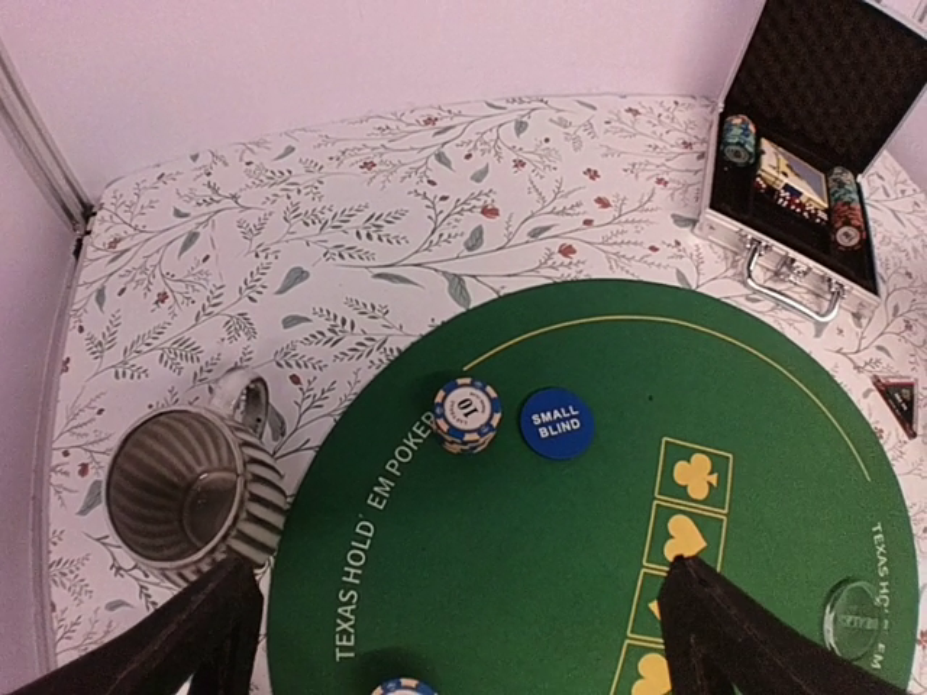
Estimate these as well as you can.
### To slip past the striped cup without contact, should the gripper travel along the right or left part of the frame?
A: right
B: left
A

### Do you disagree or agree: the gripper isn't to the right of the striped cup in the wrist camera image.
A: agree
B: disagree
B

